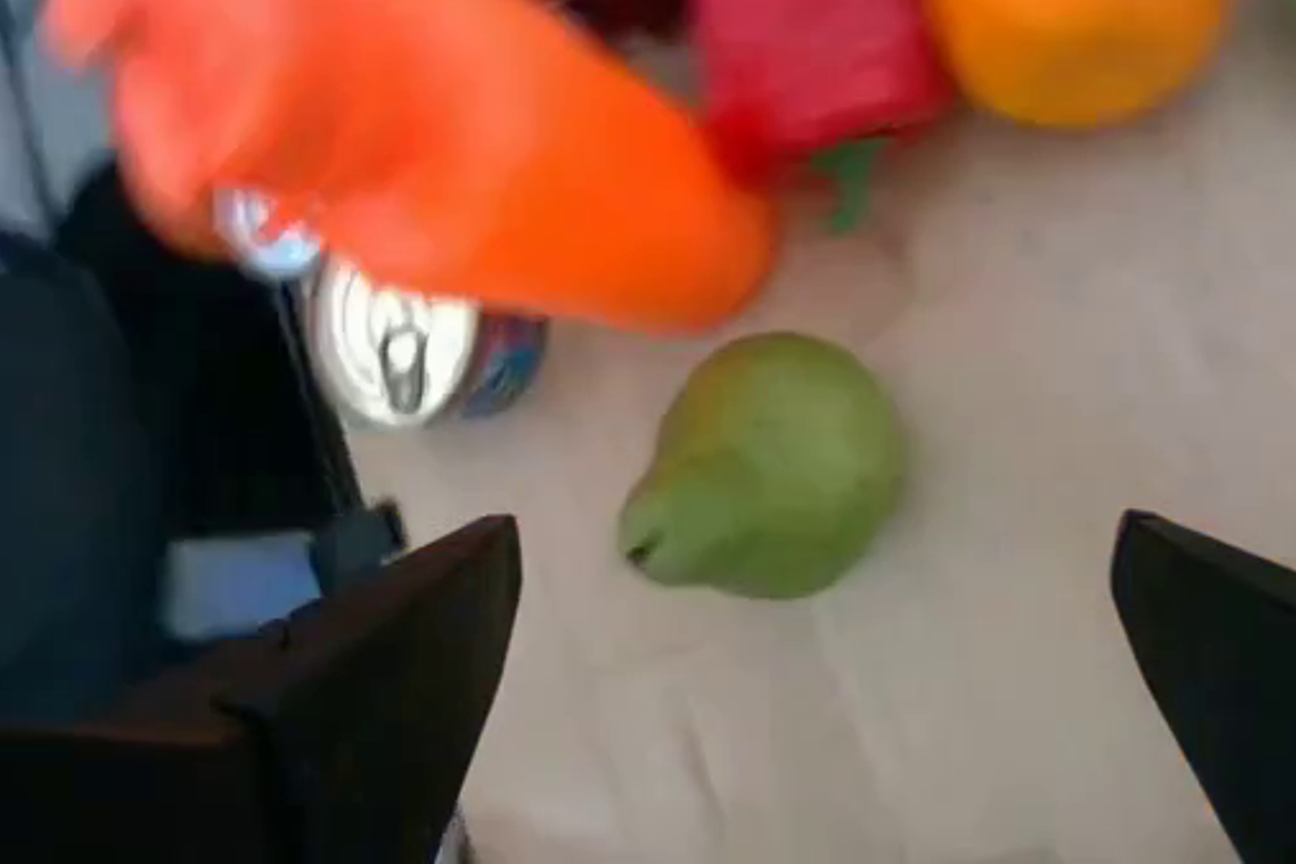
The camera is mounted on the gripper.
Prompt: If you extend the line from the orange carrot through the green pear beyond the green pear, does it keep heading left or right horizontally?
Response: right

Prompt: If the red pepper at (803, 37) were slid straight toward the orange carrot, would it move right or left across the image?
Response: left

